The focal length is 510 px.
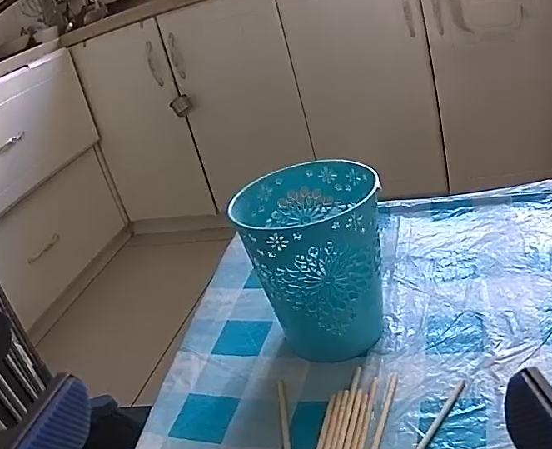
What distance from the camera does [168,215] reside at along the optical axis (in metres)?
1.76

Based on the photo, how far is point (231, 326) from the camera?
1.861 ft

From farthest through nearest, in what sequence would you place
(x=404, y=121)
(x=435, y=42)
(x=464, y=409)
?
1. (x=404, y=121)
2. (x=435, y=42)
3. (x=464, y=409)

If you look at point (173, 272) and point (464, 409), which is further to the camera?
point (173, 272)

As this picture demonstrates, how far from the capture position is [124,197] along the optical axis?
176.8 centimetres

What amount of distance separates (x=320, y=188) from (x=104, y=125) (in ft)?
4.30

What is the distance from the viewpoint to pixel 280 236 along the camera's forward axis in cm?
40.8

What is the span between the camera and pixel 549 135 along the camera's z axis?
4.012 feet

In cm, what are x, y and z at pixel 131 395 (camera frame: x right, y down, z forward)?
(-34.7, 40.3, 114.0)

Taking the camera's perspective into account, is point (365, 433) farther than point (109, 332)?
No

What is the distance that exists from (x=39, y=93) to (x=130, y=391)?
89.1 centimetres

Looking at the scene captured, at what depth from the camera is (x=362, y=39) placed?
1259 millimetres

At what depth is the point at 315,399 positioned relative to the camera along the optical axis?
44.2 centimetres

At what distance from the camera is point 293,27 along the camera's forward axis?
4.259 feet

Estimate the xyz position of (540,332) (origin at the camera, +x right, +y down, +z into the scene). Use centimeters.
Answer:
(24.8, 10.1, 42.8)

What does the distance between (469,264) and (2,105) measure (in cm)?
125.3

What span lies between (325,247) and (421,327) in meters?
0.15

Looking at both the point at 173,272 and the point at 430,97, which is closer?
the point at 430,97

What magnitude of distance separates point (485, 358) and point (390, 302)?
0.437 ft

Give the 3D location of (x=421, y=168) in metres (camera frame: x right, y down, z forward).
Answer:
(0.408, -0.158, 1.397)

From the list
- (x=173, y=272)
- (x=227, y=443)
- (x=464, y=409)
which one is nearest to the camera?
(x=464, y=409)

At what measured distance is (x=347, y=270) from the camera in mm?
428

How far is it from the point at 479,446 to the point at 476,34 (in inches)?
43.00
